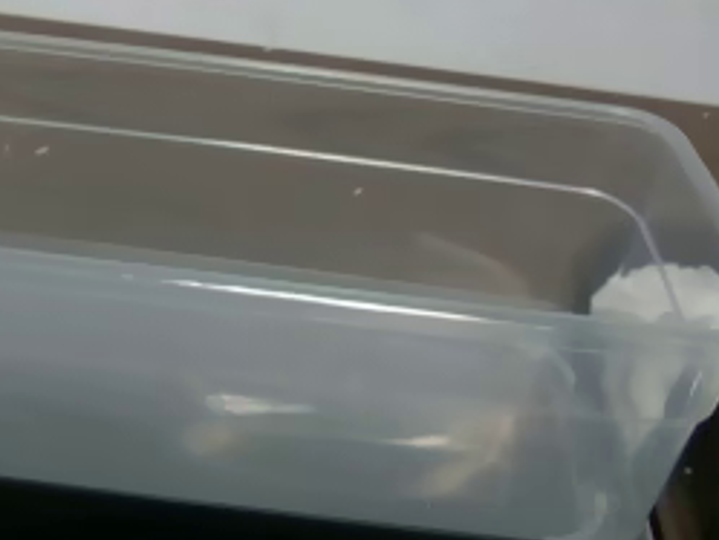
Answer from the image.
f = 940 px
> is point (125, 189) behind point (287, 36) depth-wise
No
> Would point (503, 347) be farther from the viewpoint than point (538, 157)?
No
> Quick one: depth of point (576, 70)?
60.2 centimetres
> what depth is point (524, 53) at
59.6 centimetres
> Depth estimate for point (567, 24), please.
58.6 centimetres
